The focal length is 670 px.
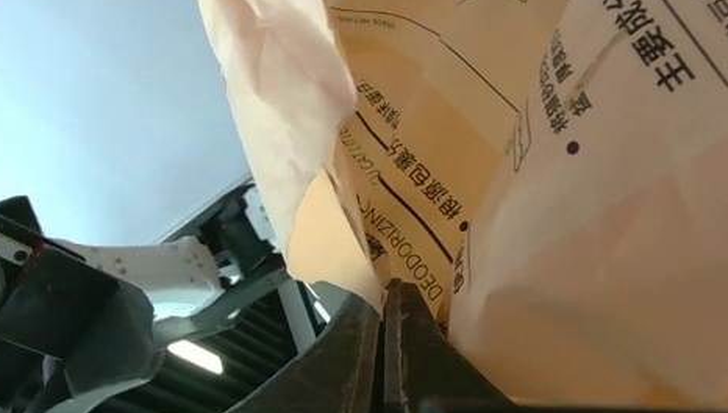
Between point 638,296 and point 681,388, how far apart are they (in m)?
0.019

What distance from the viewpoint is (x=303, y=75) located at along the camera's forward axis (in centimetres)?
14.2

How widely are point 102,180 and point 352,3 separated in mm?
786

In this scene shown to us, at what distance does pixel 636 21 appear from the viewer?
0.358ft

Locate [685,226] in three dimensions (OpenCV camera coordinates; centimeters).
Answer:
(5.3, 0.3, 10.9)

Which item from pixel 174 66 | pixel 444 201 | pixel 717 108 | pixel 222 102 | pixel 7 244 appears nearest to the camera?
pixel 717 108

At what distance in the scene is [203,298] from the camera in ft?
2.055

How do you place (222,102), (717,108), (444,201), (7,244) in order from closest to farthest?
(717,108) → (444,201) → (7,244) → (222,102)

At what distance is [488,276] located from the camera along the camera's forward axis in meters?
0.120

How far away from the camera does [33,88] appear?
0.769 metres

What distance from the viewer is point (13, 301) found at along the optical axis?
1.069ft

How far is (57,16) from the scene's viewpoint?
72.2 centimetres

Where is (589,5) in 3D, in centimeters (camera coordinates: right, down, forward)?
(3.9, -3.4, 11.4)

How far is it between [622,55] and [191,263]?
557 mm

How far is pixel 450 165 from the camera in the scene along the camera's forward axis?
156 mm

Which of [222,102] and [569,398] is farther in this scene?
[222,102]

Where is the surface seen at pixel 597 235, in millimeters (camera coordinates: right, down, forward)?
(40, 5, 112)

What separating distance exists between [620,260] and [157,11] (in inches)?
28.88

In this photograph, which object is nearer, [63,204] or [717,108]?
[717,108]

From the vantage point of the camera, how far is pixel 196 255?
0.640 m

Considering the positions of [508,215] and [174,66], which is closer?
[508,215]

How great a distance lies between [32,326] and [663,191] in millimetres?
315

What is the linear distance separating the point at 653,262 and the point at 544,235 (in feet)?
0.061
